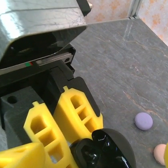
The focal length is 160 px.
Tell me the along-axis distance from the gripper's tips to the pink case at <159, 154>. Use a full sentence. Answer: In the pointing direction, the distance still to close between the jaws and the pink case at <159, 154> is 19.9cm.
How much should the hand move up or down, in its own frame, to line up with the pink case at <159, 154>? Use a full sentence. Answer: Relative to where the jaws point in the wrist view, the pink case at <159, 154> is 22.7cm down.
how far in front of the tool tip is the lavender round case at <144, 121>, along the approach
Use a full sentence. Answer: Along the tool axis, the lavender round case at <144, 121> sits beyond the tool tip by 27.1cm.
left or right of the jaws: the lavender round case at <144, 121>
Use a full sentence. Answer: Horizontally, the lavender round case at <144, 121> is offset from the gripper to the right.
is the pink case at <159, 154> more right than the gripper fingers
True or false? Answer: true
